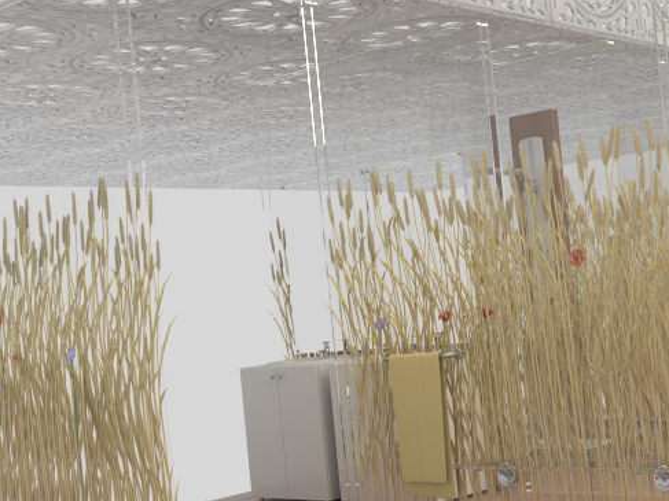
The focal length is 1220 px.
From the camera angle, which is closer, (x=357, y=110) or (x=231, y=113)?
(x=357, y=110)

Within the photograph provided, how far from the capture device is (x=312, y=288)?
25.0ft

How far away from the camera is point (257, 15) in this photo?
6.98 meters

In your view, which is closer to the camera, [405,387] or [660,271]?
[660,271]

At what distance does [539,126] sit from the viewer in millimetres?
5096

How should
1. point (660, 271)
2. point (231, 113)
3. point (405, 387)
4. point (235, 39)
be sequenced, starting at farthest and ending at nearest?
point (231, 113)
point (235, 39)
point (405, 387)
point (660, 271)

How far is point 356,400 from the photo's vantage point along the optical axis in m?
5.79

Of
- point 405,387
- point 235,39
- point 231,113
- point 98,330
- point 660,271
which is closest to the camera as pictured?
point 660,271

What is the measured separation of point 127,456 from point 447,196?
1.79m

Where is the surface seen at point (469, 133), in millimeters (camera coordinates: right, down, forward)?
(583, -505, 5327)

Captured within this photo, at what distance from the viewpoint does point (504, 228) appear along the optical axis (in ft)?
17.1

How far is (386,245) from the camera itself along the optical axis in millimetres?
5647

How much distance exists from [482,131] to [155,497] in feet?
6.80

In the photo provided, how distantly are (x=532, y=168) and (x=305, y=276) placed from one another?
2781 mm

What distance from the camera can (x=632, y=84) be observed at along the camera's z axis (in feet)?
15.8

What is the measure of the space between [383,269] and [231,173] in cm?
866

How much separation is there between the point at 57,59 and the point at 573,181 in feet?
7.32

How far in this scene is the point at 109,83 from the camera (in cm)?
498

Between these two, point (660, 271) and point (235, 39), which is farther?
point (235, 39)

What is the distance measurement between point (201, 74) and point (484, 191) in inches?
143

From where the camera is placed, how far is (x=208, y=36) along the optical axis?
7320mm

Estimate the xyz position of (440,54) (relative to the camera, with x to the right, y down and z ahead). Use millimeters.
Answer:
(465, -863, 5420)

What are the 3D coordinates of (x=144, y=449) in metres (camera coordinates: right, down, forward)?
(-0.77, 0.81, 4.90)
